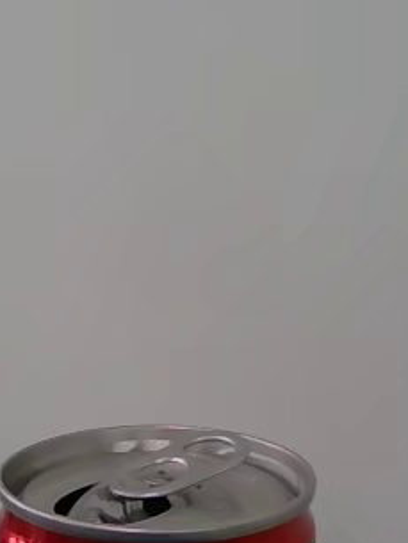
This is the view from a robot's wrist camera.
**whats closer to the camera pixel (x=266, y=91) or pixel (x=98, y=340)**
pixel (x=266, y=91)

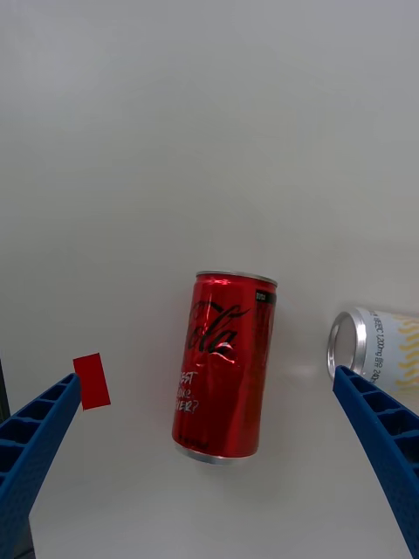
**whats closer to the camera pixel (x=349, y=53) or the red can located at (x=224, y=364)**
red can located at (x=224, y=364)

